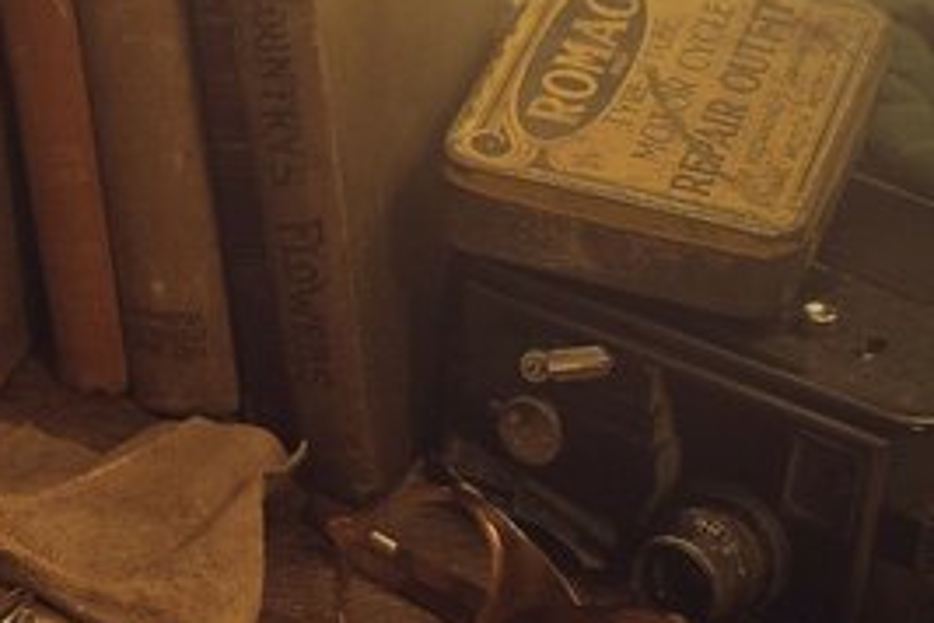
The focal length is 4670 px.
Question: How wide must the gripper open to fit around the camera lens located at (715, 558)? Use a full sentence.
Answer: In reality, the camera lens located at (715, 558) is 3.9 centimeters wide.

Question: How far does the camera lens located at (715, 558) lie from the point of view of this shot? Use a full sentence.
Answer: The camera is separated from the camera lens located at (715, 558) by 118.4 centimeters.

